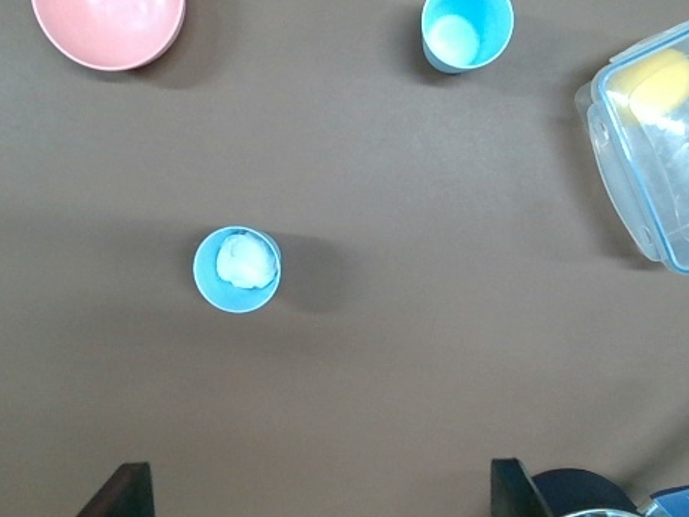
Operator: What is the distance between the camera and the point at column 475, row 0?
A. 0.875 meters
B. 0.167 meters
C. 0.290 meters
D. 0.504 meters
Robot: D
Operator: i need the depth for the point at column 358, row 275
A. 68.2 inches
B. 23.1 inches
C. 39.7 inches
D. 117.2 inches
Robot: B
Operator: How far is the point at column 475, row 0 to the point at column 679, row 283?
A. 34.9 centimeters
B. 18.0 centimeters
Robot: A
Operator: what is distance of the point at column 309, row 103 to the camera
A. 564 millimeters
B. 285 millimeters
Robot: A
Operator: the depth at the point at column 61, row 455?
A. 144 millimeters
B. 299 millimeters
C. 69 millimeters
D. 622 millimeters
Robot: D
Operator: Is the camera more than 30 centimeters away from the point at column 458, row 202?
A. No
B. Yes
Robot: B
